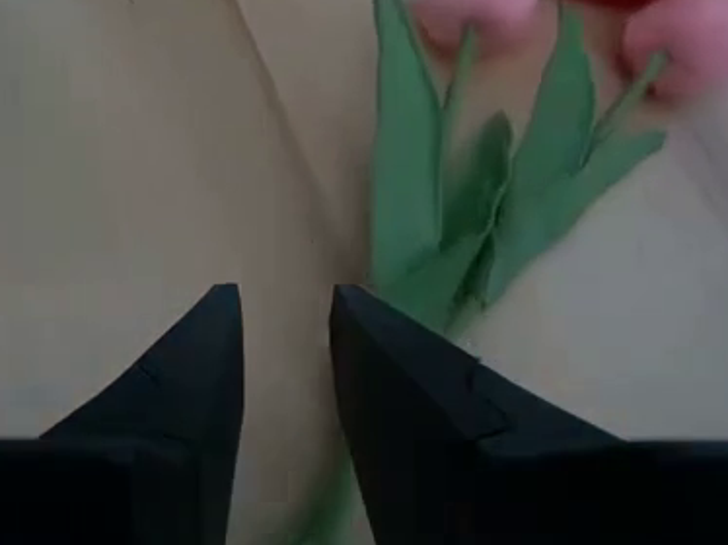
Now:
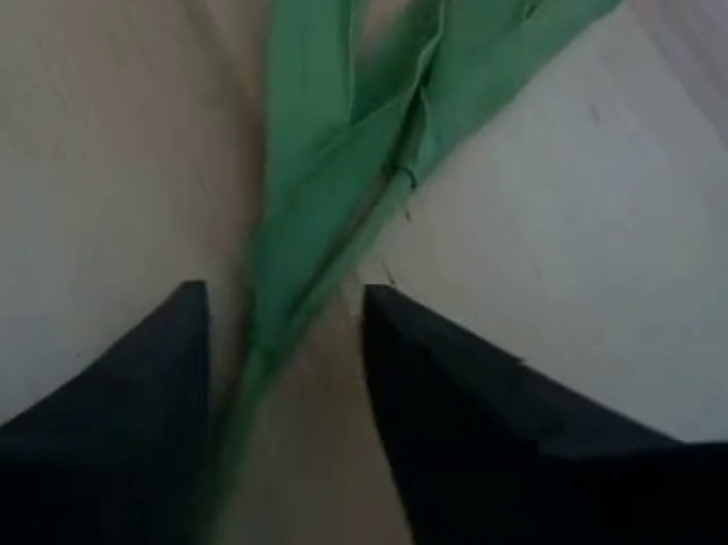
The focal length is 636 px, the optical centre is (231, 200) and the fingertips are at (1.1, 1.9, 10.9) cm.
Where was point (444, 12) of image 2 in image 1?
[512, 160]
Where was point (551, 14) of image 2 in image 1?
[600, 157]
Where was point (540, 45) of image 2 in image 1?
[589, 184]
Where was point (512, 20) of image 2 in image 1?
[569, 165]
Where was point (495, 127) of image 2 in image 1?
[554, 254]
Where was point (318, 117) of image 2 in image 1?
[413, 240]
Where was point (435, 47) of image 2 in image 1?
[504, 191]
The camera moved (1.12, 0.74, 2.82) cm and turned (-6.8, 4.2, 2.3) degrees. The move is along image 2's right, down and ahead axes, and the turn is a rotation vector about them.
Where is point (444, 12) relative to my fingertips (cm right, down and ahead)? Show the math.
In image 1: (512, 160)
Lens distortion: small
With the camera's turn undone = (512, 160) rotated by (6.8, -4.2, -2.3) degrees = (458, 75)
Shift in y = 75 − 12 = 63 px
Pixels from centre = 75 − 200 = -125 px
Depth = (focal length × move down − pixels from centre × move ahead) ÷ shift = (636 × 0.74 − (-125) × 2.82) ÷ 63 = (470.64 − (-352.5)) ÷ 63 = 823.14 ÷ 63 = 13.1 cm
Right of the camera = (x − centre x) × depth ÷ focal length = (444 − 231) × 13.1 ÷ 636 = 4.4 cm
Down from the camera = (y − centre y) × depth ÷ focal length = (12 − 200) × 13.1 ÷ 636 = -3.9 cm
From the fingertips = (right, down, depth) − fingertips = (4.4, -3.9, 13.1) − (1.1, 1.9, 10.9) = (3.3, -5.8, 2.2) cm
If I closed now, would that point be between the fingertips? no
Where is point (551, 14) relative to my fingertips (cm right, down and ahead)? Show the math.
In image 1: (600, 157)
Lens distortion: small
With the camera's turn undone = (600, 157) rotated by (6.8, -4.2, -2.3) degrees = (542, 70)
Shift in y = 70 − 14 = 56 px
Pixels from centre = 70 − 200 = -130 px
Depth = (focal length × move down − pixels from centre × move ahead) ÷ shift = (636 × 0.74 − (-130) × 2.82) ÷ 56 = (470.64 − (-366.6)) ÷ 56 = 837.24 ÷ 56 = 15.0 cm
Right of the camera = (x − centre x) × depth ÷ focal length = (551 − 231) × 15.0 ÷ 636 = 7.5 cm
Down from the camera = (y − centre y) × depth ÷ focal length = (14 − 200) × 15.0 ÷ 636 = -4.4 cm
From the fingertips = (right, down, depth) − fingertips = (7.5, -4.4, 15.0) − (1.1, 1.9, 10.9) = (6.4, -6.3, 4.1) cm
If I closed now, would that point be between the fingertips? no
